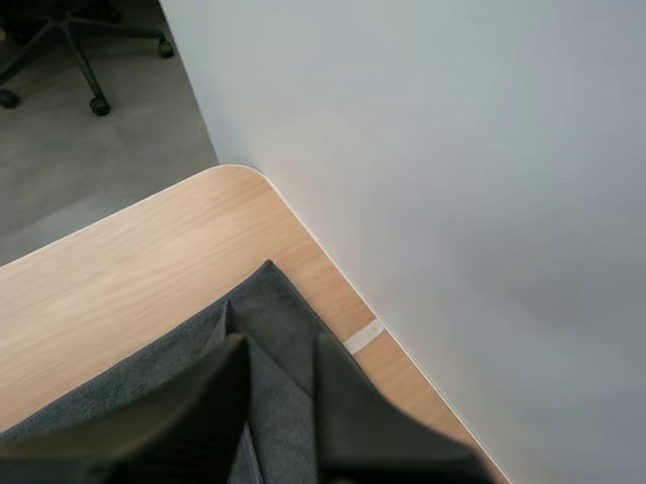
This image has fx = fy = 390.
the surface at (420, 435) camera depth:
63 millimetres
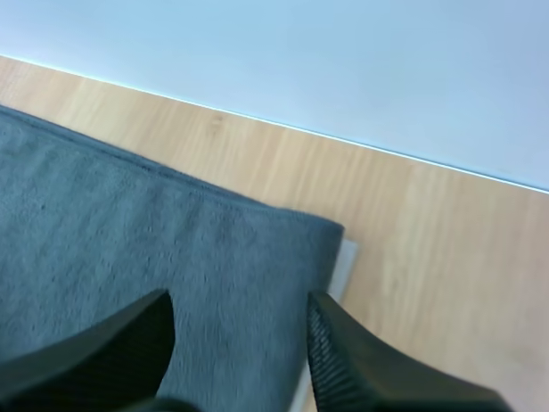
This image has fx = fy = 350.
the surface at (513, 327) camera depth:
157 millimetres
